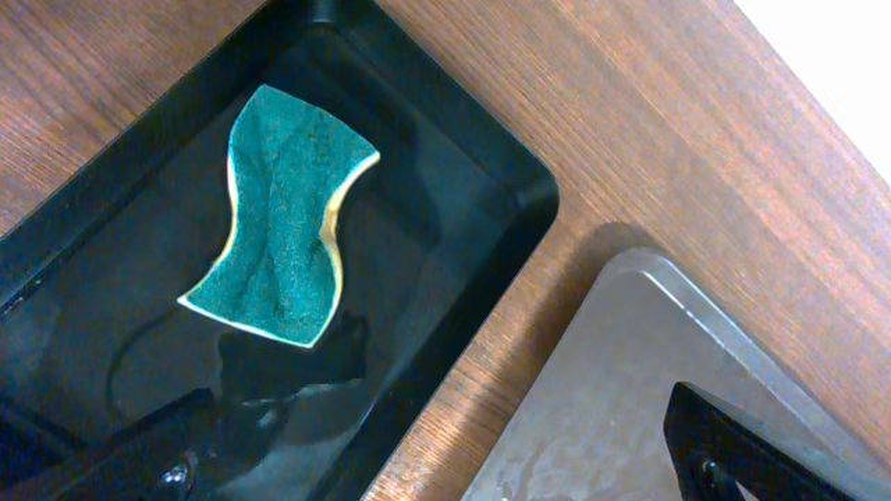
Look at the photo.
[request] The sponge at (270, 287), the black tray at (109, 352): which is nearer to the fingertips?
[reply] sponge
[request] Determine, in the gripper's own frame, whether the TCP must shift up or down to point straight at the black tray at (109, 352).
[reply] down
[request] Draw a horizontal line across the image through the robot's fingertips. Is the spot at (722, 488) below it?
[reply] yes
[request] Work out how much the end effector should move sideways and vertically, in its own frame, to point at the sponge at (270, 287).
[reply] 8.4 cm left; 3.9 cm down
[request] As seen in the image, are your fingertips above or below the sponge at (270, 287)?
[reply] below
